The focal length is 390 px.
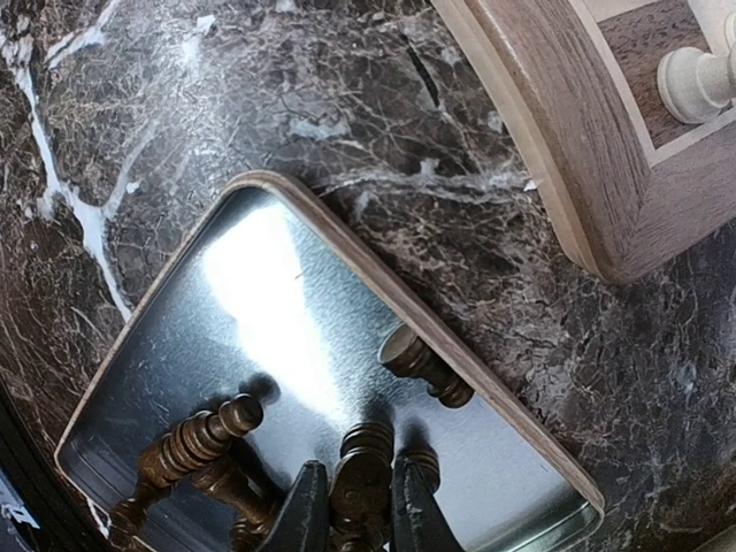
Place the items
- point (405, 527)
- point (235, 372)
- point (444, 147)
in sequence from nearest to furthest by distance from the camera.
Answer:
point (405, 527), point (444, 147), point (235, 372)

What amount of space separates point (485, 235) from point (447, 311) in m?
0.023

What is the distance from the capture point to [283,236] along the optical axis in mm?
105

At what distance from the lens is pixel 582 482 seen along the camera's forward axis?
104 millimetres

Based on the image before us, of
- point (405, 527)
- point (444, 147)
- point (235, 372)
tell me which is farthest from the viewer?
point (235, 372)

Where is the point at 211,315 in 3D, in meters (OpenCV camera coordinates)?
(-0.044, 0.012, 0.114)

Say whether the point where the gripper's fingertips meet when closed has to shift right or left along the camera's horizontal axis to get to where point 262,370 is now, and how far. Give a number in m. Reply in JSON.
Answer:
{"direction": "left", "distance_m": 0.029}

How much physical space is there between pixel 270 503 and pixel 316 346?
6.5 centimetres

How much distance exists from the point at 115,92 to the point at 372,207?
91 millimetres

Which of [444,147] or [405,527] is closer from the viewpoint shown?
[405,527]

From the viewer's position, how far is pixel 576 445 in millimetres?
113

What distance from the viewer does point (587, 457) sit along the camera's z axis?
4.49 inches

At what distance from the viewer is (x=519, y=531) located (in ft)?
0.407

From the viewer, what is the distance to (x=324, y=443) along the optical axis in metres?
0.122

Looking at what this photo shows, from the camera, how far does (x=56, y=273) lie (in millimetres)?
120

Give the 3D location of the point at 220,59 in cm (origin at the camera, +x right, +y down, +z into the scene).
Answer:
(-3.9, -6.1, 9.5)

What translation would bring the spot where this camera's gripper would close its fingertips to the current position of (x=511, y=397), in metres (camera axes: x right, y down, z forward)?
(0.044, -0.017, 0.011)

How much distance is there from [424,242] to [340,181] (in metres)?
0.027

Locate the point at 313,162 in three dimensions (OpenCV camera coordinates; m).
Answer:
(-0.012, -0.030, 0.100)

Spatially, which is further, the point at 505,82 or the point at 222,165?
the point at 222,165

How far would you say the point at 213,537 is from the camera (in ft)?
0.477

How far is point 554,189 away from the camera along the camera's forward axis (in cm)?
8.0

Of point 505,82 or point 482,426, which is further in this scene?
point 482,426

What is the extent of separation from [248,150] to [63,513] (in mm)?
245

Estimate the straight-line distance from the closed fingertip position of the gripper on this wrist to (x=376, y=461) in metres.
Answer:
0.009

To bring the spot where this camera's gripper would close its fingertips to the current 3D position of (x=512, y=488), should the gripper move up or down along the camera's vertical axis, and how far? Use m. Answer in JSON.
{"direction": "down", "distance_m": 0.023}

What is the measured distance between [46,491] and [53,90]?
22.1 centimetres
